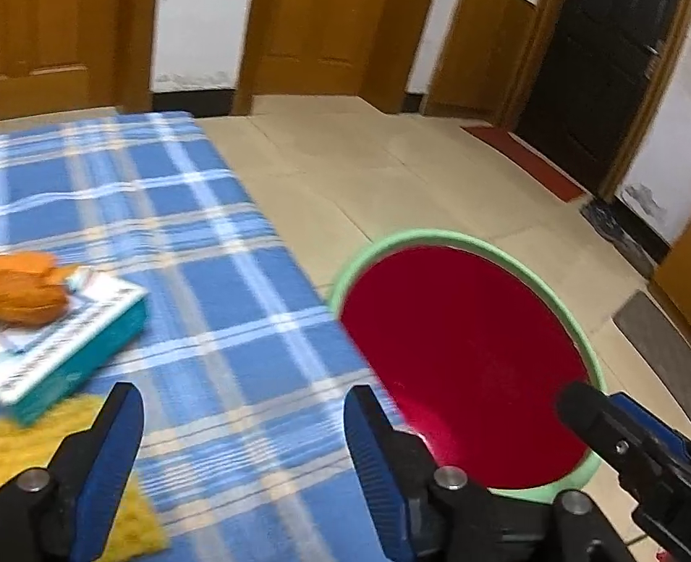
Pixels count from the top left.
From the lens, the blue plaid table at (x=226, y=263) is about 10.4in away.
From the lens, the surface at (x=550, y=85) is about 96.9in away.
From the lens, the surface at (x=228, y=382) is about 8.2in away.
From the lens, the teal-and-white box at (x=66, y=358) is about 6.2in away.
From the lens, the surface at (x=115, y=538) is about 5.1in away.
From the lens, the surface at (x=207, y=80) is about 60.3in away.
